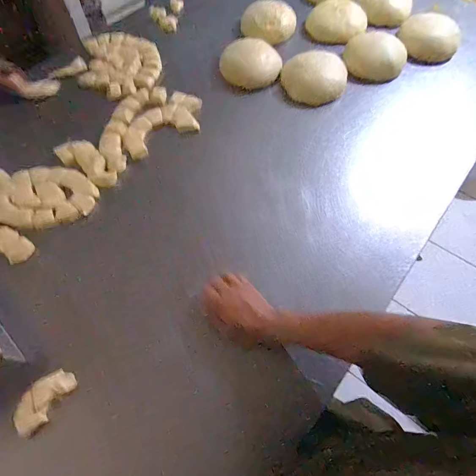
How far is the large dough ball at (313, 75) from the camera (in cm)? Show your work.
Endpoints: (279, 78), (347, 78)
Real span: about 18.9 cm
Span in pixels = 347 - 279 = 68 px
Focal length: about 300 px
Depth = focal length * real span / span in pixels = 300 * 18.9 / 68 = 83.4 cm
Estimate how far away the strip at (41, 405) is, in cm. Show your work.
Endpoints: (71, 372), (19, 436)
Real span: about 12.9 cm
Span in pixels = sqrt((71 - 19)^2 + (436 - 372)^2) = 82 px
Depth = focal length * real span / span in pixels = 300 * 12.9 / 82 = 47.2 cm
